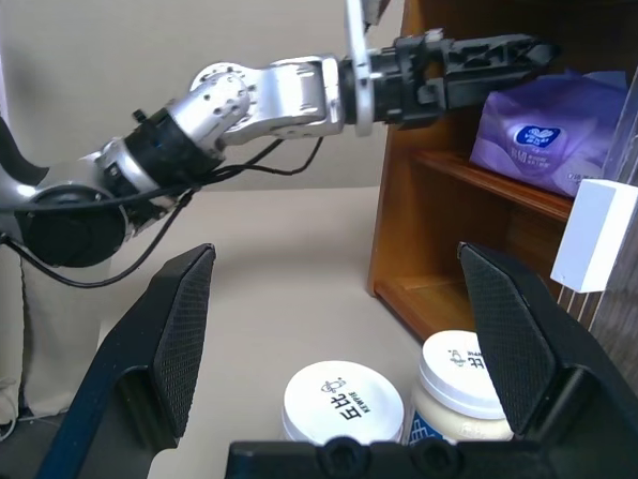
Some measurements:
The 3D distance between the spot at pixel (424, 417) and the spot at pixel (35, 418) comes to one thousand one hundred thirty-seven millimetres.
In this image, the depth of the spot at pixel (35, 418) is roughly one thousand two millimetres.
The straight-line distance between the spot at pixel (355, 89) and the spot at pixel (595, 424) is two hundred sixty-five millimetres.
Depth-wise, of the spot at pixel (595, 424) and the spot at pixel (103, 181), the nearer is the spot at pixel (595, 424).
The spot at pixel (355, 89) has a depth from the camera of two hundred ninety-six millimetres.
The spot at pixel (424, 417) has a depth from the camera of two hundred thirteen millimetres.
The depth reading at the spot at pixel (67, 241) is two hundred ninety-three millimetres.
